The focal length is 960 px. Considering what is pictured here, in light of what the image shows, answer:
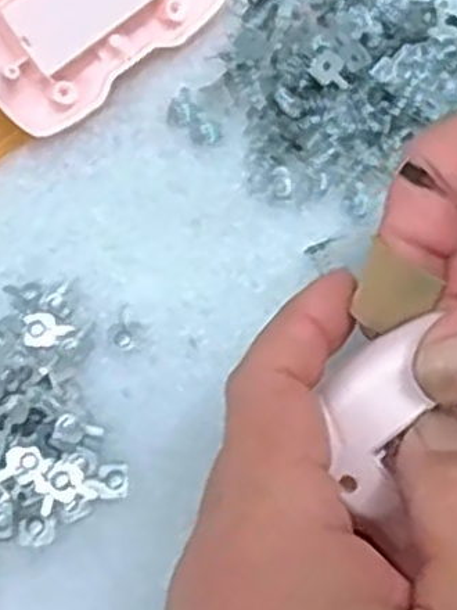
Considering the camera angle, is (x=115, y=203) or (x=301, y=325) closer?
(x=301, y=325)

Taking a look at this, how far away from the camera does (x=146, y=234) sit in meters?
0.302

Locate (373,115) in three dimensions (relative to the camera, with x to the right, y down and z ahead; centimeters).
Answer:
(4.6, -6.0, 30.0)

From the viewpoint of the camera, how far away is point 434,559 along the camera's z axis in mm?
191

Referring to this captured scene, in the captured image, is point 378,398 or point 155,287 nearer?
point 378,398

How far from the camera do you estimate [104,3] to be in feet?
1.020

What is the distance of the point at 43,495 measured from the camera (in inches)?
10.65

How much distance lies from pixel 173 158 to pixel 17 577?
0.447 feet

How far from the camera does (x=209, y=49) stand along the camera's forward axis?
0.324m

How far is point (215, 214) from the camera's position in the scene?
304 mm

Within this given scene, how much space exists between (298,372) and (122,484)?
7.8 centimetres

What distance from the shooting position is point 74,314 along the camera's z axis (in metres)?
0.291

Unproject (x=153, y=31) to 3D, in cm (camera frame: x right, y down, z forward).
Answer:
(-2.6, -9.5, 33.0)

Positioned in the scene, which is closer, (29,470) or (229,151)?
(29,470)

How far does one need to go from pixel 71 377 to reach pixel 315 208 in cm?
9.1

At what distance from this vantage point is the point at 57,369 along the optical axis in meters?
0.283

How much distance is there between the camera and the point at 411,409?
0.221m

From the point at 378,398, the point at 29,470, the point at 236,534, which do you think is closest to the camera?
the point at 236,534

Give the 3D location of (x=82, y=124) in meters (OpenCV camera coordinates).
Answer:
(-0.049, -0.060, 0.318)

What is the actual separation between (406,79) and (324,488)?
0.510 ft

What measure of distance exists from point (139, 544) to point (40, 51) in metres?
0.155

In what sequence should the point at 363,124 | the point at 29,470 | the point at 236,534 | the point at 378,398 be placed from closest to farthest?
the point at 236,534, the point at 378,398, the point at 29,470, the point at 363,124
